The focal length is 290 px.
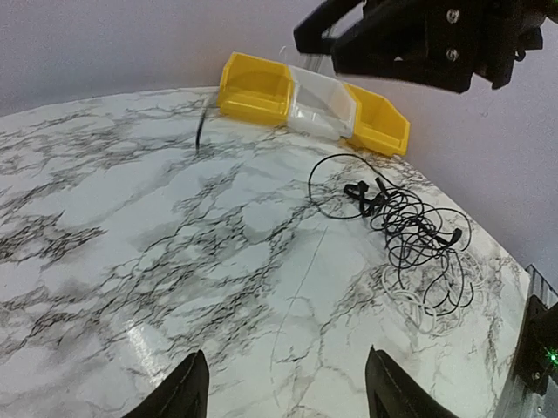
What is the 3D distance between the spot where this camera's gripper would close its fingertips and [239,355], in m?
0.128

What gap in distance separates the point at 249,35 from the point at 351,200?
1.460 feet

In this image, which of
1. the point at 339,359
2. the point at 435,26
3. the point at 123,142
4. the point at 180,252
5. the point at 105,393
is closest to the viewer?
the point at 435,26

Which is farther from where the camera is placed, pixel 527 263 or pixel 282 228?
pixel 527 263

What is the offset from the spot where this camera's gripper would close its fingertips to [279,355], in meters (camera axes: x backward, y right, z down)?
(-0.120, -0.005, 0.057)

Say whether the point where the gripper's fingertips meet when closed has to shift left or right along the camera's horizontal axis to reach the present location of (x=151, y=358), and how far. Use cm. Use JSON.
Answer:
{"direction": "left", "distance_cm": 9.7}

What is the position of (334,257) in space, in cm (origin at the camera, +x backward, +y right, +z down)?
(-31.0, 5.3, 4.5)

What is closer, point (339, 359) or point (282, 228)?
point (339, 359)

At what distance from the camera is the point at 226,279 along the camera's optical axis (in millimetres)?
251

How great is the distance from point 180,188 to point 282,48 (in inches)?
20.23

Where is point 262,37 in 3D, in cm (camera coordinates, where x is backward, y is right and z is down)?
(-59.1, -5.0, -40.6)

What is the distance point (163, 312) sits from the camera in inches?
8.25

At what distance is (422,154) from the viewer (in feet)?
1.967

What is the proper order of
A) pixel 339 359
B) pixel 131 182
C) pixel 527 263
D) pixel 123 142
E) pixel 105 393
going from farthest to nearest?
pixel 527 263, pixel 123 142, pixel 131 182, pixel 339 359, pixel 105 393

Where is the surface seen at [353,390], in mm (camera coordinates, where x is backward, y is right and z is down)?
(-205, 56, 142)

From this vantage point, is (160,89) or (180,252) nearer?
(180,252)

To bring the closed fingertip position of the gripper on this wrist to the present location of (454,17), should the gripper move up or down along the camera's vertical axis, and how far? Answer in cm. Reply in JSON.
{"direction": "up", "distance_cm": 14.4}

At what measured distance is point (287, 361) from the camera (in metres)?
0.211

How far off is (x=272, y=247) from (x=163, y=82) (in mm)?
438

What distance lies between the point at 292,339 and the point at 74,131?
0.390 metres

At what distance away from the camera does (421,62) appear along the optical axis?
0.121 metres

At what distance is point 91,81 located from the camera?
0.414 m

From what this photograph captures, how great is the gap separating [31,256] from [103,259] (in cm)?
7.3

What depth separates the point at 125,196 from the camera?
282mm

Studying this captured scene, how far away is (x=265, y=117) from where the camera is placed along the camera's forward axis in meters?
0.480

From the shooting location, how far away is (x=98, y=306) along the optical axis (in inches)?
7.55

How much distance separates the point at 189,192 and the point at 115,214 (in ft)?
0.286
